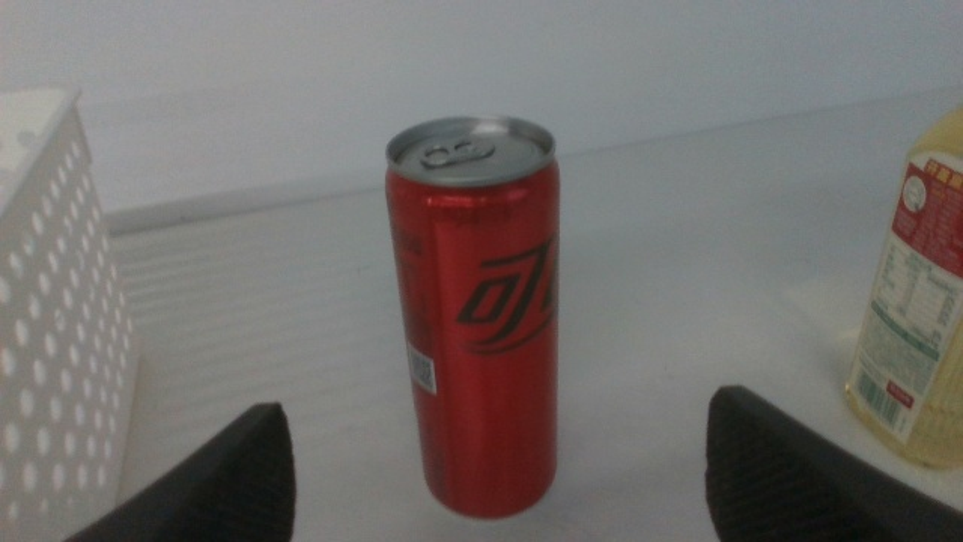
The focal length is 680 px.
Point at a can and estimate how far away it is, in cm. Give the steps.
Location: (474, 325)
Endpoints: (404, 317), (555, 317)
Apparent size = 555 − 404 = 151 px
Real size ≈ 5.1 cm
Distance from the camera = focal length × real size / apparent size = 680 × 5.1 / 151 = 23.0 cm
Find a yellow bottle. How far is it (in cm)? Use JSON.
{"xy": [911, 325], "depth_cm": 27.5}
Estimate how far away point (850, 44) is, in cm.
62.8
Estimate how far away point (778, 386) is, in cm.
33.6
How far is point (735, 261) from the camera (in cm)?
43.7
